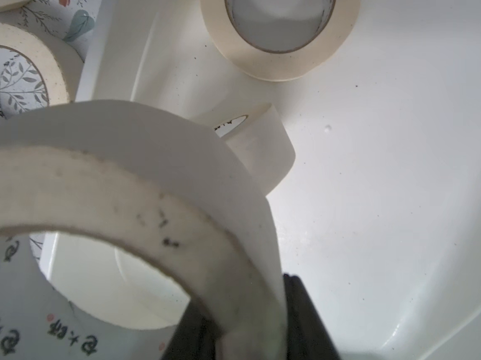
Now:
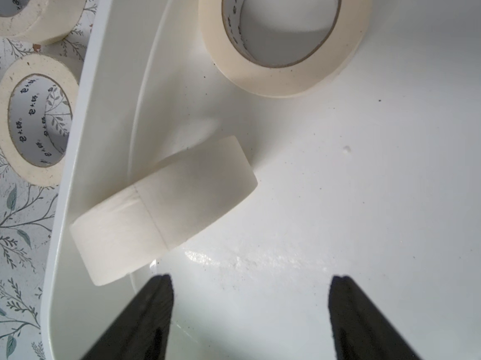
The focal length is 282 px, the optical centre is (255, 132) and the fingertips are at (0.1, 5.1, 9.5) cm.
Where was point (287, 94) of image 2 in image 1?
[286, 78]
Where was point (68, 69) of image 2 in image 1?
[41, 41]
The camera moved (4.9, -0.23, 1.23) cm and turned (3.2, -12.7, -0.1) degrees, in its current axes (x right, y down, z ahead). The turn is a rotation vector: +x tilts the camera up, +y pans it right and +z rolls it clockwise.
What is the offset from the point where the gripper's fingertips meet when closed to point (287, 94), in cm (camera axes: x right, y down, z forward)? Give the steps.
Match in image 1: (286, 78)
Lens distortion: small
Corrected for the turn = (286, 78) rotated by (-3.2, 12.7, 0.1) degrees = (351, 92)
Disparity in x = 351 - 287 = 64 px
Pixels from centre = 351 - 255 = 96 px
Depth = (focal length * move right - pixels from centre * move ahead) / disparity = (282 * 4.9 - 96 * 1.23) / 64 = (1381.8 - 118.08) / 64 = 1263.72 / 64 = 19.7 cm
Right of the camera: about 2.2 cm
Down from the camera: about -2.5 cm
Offset = (right, down, depth) - fingertips = (2.2, -2.5, 19.7) - (0.1, 5.1, 9.5) = (2.1, -7.6, 10.2) cm
Between the fingers? no
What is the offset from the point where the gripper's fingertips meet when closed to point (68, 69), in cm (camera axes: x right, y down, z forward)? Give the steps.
Match in image 1: (41, 41)
Lens distortion: small
Corrected for the turn = (41, 41) rotated by (-3.2, 12.7, 0.1) degrees = (129, 68)
Disparity in x = 129 - 68 = 61 px
Pixels from centre = 129 - 255 = -126 px
Depth = (focal length * move right - pixels from centre * move ahead) / disparity = (282 * 4.9 - (-126) * 1.23) / 61 = (1381.8 - (-154.98)) / 61 = 1536.78 / 61 = 25.2 cm
Right of the camera: about -16.7 cm
Down from the camera: about -5.3 cm
Offset = (right, down, depth) - fingertips = (-16.7, -5.3, 25.2) - (0.1, 5.1, 9.5) = (-16.8, -10.4, 15.7) cm
Between the fingers? no
